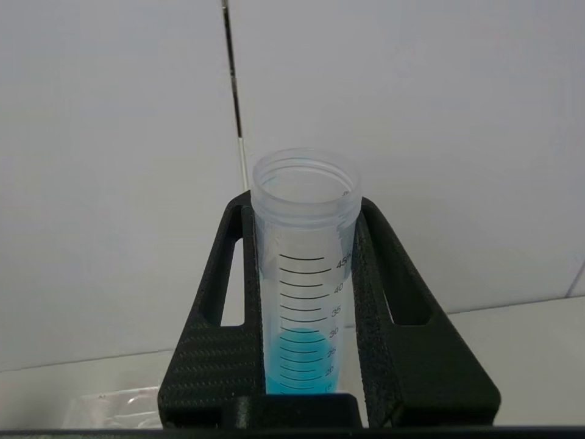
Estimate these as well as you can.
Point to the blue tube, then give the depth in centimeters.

<306, 268>, 11.5 centimeters

